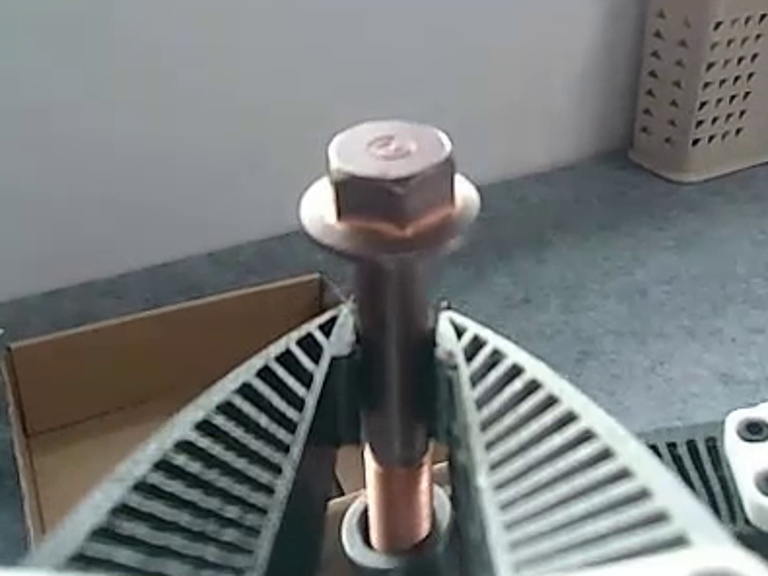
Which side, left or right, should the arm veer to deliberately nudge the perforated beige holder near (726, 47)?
right

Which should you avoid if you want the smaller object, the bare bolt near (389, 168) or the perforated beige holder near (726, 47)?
the perforated beige holder

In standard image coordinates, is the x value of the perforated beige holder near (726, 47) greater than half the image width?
yes

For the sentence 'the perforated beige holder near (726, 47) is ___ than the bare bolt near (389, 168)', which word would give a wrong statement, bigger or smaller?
smaller

